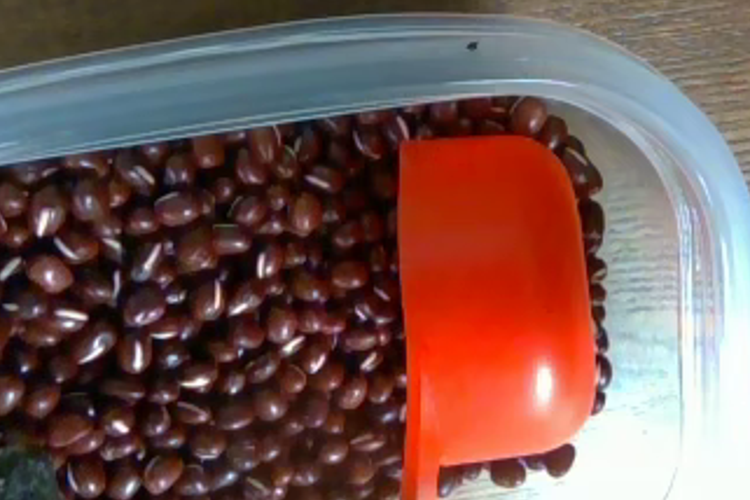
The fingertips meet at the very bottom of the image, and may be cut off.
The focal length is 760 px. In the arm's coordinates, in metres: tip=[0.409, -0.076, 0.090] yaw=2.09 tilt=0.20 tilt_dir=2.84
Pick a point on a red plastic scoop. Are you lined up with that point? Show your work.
Red plastic scoop: at (489, 216)
Going straight down, the gripper lands at: (395, 323)
Offset right in the image ≈ 0.015 m
Offset up in the image ≈ 0.025 m
Image right, in the arm's axes = (cos(yaw), sin(yaw)) = (cos(2.09), sin(2.09)) = (-0.496, 0.868)
Image up, in the arm's axes = (-sin(yaw), cos(yaw)) = (-0.868, -0.496)
Move = offset right × image right + offset up × image up = 0.015 × (-0.496, 0.868) + 0.025 × (-0.868, -0.496) = (-0.029, 0.001) m
Target = tip + move = (0.409, -0.076) + (-0.029, 0.001) = (0.380, -0.075) m
Distance to move = √((-0.029)² + 0.001²) = 0.029 m
Lined up (within 0.02 m)? 0.029 ≥ 0.02, so no
